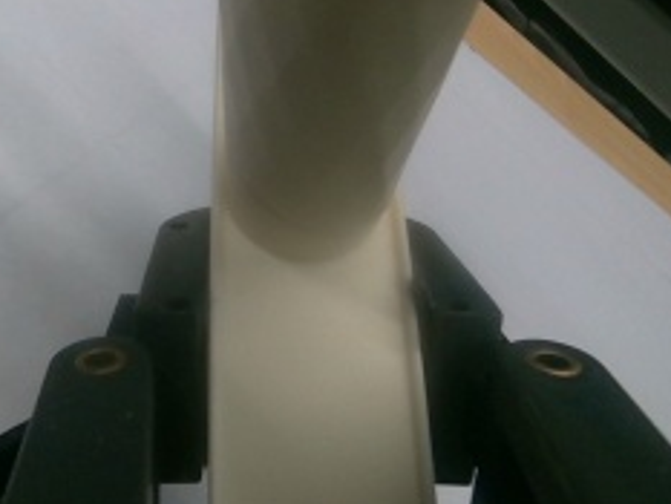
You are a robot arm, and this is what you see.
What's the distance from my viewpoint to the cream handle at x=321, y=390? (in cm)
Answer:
8.0 cm
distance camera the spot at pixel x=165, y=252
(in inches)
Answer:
3.6 in
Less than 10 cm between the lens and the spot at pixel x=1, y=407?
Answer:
no
